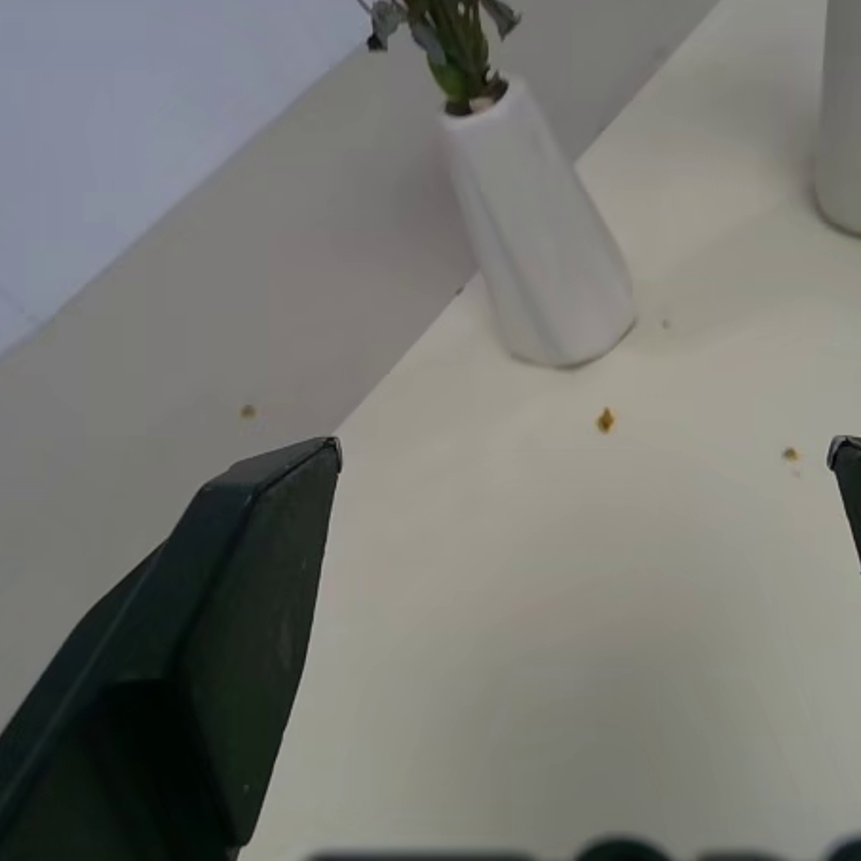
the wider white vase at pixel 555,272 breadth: 60mm
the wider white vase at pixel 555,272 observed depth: 360mm
